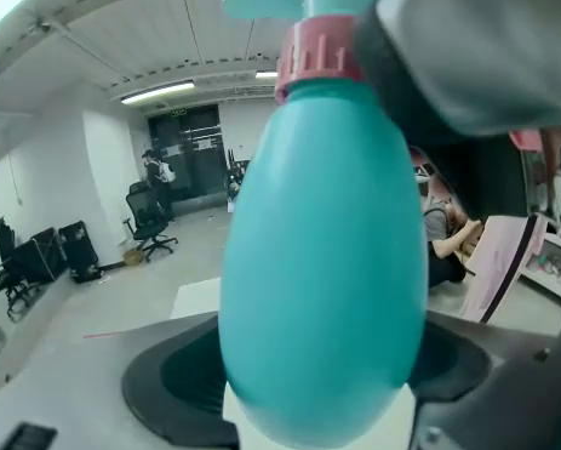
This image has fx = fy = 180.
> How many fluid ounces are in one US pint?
There are 16 US fluid ounces in one US pint.
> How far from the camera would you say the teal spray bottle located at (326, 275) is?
Measured from the camera, the teal spray bottle located at (326, 275) is 0.076 m away.
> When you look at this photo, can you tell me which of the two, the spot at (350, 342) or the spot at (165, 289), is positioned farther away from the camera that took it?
Depth comparison of the spot at (350, 342) and the spot at (165, 289): the farther is the spot at (165, 289).
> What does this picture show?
A teal bottle with a pink collar is held close to the camera by dark gripper fingers, with a white-walled room, office chairs and people in the background.
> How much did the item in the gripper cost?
The photo can't tell us what it cost.
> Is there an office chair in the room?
Yes, there is a black office chair on the left side of the room.
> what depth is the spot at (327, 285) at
From the look of it, the spot at (327, 285) is 0.076 m from the camera.
